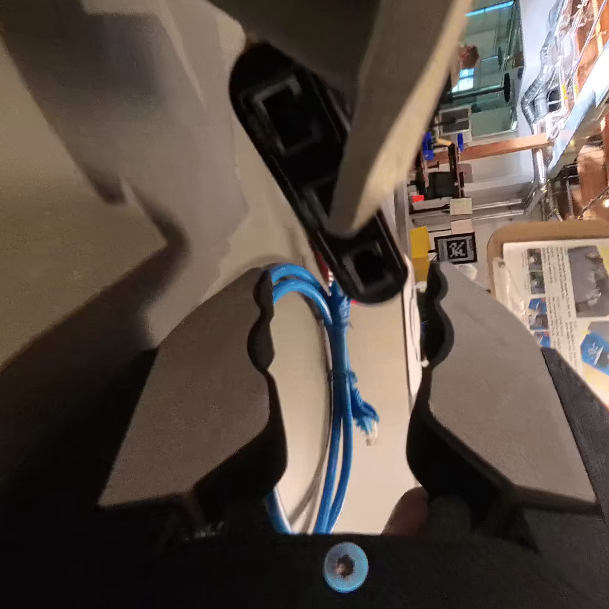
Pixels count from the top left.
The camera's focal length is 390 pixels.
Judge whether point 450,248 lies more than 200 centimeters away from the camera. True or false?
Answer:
True
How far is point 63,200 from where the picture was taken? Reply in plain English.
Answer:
Close to 10.0 centimeters.
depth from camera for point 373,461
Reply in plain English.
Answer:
Roughly 35.0 centimeters from the viewpoint.
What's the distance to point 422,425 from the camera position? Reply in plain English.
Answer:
I'd say 7.1 centimeters.
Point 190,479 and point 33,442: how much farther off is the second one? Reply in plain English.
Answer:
2.3 centimeters farther.
